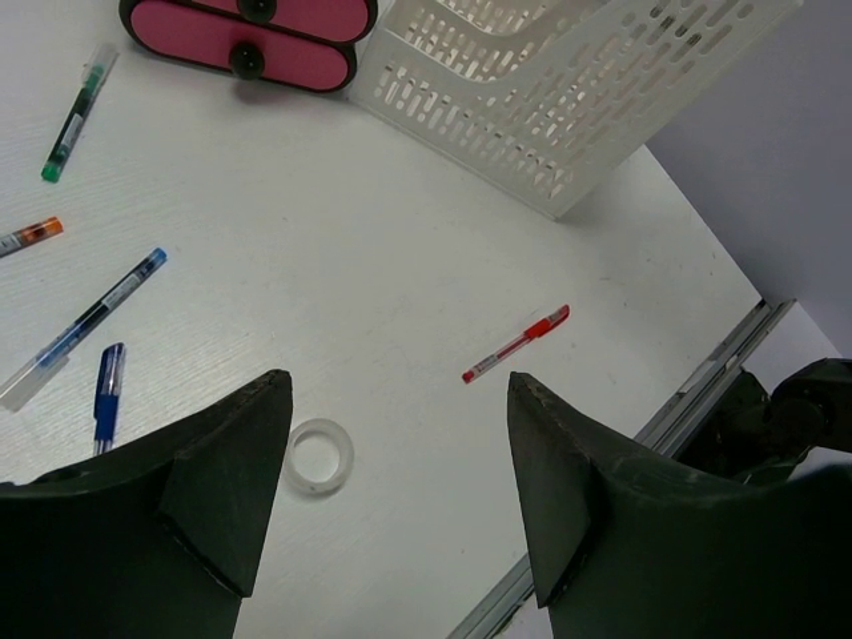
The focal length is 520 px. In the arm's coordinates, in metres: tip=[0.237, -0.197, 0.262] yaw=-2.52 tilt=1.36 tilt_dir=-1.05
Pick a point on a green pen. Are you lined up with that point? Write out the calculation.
Green pen: at (104, 56)
Spot straight below the gripper: (258, 496)
Error right in the image ≈ -0.172 m
Error up in the image ≈ 0.336 m
Image right, in the arm's axes = (cos(yaw), sin(yaw)) = (cos(-2.52), sin(-2.52)) = (-0.813, -0.582)
Image up, in the arm's axes = (-sin(yaw), cos(yaw)) = (0.582, -0.813)
Move = error right × image right + error up × image up = -0.172 × (-0.813, -0.582) + 0.336 × (0.582, -0.813) = (0.335, -0.173) m
New position = tip + move = (0.237, -0.197) + (0.335, -0.173) = (0.572, -0.370) m
Distance to move = √(0.335² + (-0.173)²) = 0.377 m
Lined up (within 0.02 m)? 0.377 ≥ 0.02, so no
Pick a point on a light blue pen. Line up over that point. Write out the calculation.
Light blue pen: at (21, 386)
Spot straight below the gripper: (258, 496)
Error right in the image ≈ -0.154 m
Error up in the image ≈ 0.056 m
Image right, in the arm's axes = (cos(yaw), sin(yaw)) = (cos(-2.52), sin(-2.52)) = (-0.813, -0.582)
Image up, in the arm's axes = (-sin(yaw), cos(yaw)) = (0.582, -0.813)
Move = error right × image right + error up × image up = -0.154 × (-0.813, -0.582) + 0.056 × (0.582, -0.813) = (0.158, 0.044) m
New position = tip + move = (0.237, -0.197) + (0.158, 0.044) = (0.395, -0.153) m
Distance to move = √(0.158² + 0.044²) = 0.164 m
Lined up before the move (within 0.02 m)? 0.164 ≥ 0.02, so no
